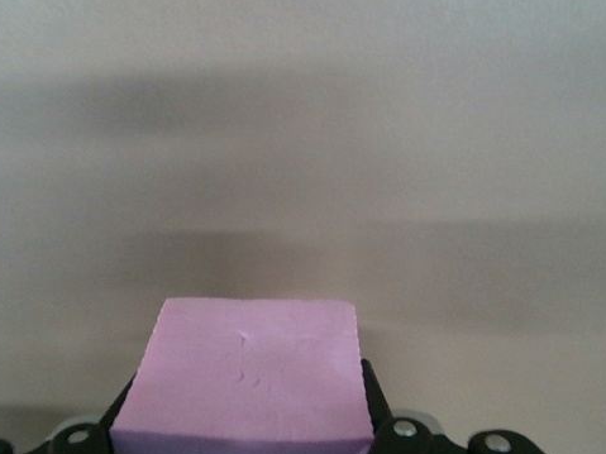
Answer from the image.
(1) What is the distance between the camera and the surface at x=239, y=342 (metres)? A rough figure will do. Just the number.
Solution: 0.15
(2) depth of the surface at x=12, y=316 relative to the surface at x=573, y=0, how much more
(in metres) A rough figure will do. Just the number.
Solution: 0.09
(3) What distance is there between the surface at x=85, y=1 and the surface at x=239, y=342 (metres)? A rough figure will do. Just the number.
Solution: 0.19
(4) From the camera, how far is the surface at x=535, y=292 (metres)? A rough figure will do. Just the number.
Solution: 0.27
(5) Can you tell how far the surface at x=225, y=3 is from the camera (metres)? A rough figure will do. Just the number.
Solution: 0.22
